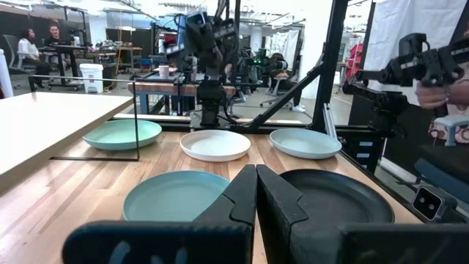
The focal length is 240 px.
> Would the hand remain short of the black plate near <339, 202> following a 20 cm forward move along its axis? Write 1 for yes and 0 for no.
1
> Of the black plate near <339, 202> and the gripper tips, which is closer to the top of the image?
the gripper tips
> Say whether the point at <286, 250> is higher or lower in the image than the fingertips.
lower
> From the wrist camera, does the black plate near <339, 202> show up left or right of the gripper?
right
